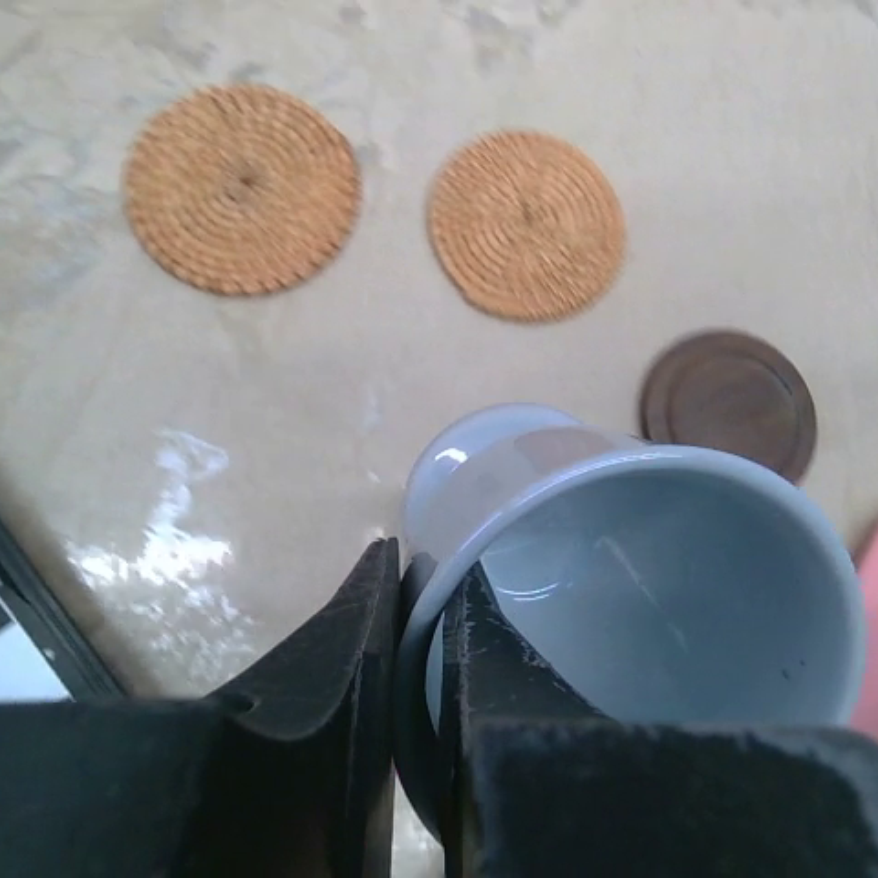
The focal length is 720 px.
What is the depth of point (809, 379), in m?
0.36
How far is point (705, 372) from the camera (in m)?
0.35
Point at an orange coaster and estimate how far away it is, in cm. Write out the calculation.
Pixel: (242, 178)
Opposite edges: (125, 189), (359, 189)
Size in pixels = 359 - 125 = 234 px
Physical size ≈ 10.7 cm
Depth = focal length * physical size / size in pixels = 720 * 10.7 / 234 = 32.9 cm
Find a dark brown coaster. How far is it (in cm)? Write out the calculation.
Pixel: (725, 392)
Opposite edges: (650, 373), (814, 420)
Size in pixels = sqrt((814 - 650)^2 + (420 - 373)^2) = 171 px
Physical size ≈ 8.6 cm
Depth = focal length * physical size / size in pixels = 720 * 8.6 / 171 = 36.2 cm
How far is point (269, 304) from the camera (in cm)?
32.9
